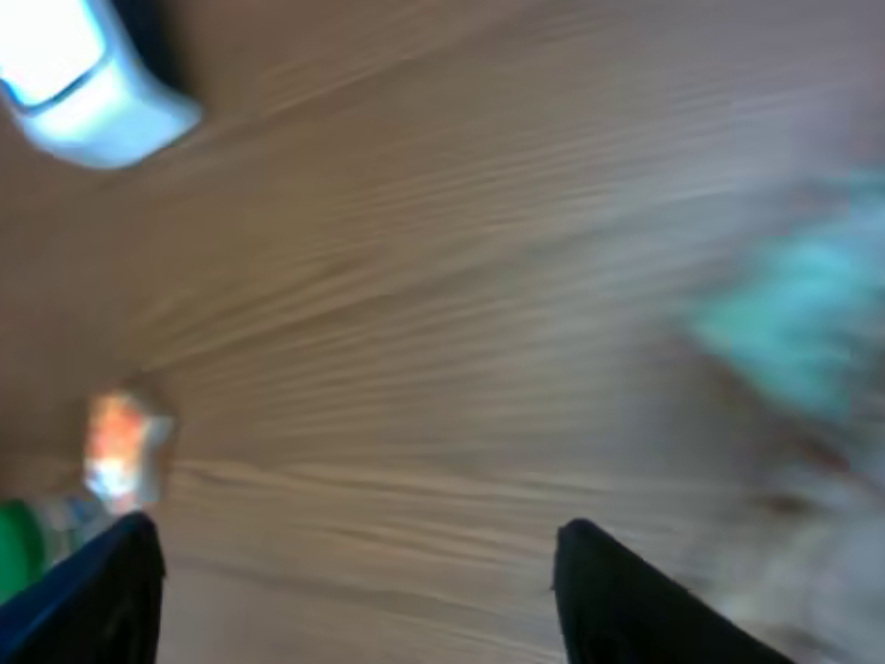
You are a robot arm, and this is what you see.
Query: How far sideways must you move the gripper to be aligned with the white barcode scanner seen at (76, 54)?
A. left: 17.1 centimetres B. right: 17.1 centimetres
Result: A
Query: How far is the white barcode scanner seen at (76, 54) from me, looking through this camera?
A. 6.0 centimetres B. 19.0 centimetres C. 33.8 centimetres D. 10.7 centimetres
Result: C
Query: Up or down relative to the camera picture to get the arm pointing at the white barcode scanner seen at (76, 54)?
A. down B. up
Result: B
